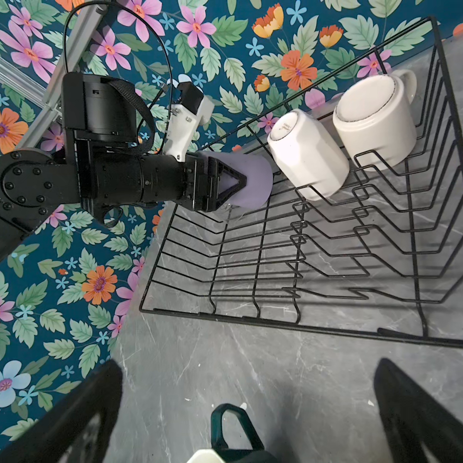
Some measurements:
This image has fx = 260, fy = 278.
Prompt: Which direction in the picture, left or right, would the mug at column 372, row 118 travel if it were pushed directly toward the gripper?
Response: left

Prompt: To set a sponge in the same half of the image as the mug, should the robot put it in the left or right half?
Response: right

